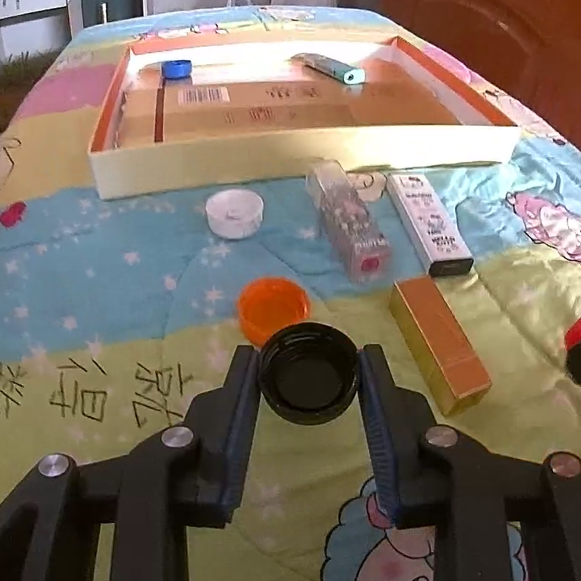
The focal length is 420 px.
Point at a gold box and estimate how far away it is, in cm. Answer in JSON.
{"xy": [440, 345], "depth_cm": 15.9}
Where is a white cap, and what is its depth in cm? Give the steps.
Position in the image: (234, 214)
Opposite edges: (205, 214), (263, 214)
Span in pixels = 263 - 205 = 58 px
Actual span: about 3.1 cm
Distance from the camera = focal length * actual span / span in pixels = 420 * 3.1 / 58 = 22.4 cm
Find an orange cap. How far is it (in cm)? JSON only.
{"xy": [275, 309], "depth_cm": 17.7}
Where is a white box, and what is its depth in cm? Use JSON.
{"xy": [428, 226], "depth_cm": 22.0}
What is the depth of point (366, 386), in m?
0.097
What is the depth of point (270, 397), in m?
0.110
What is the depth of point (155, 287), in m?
0.188
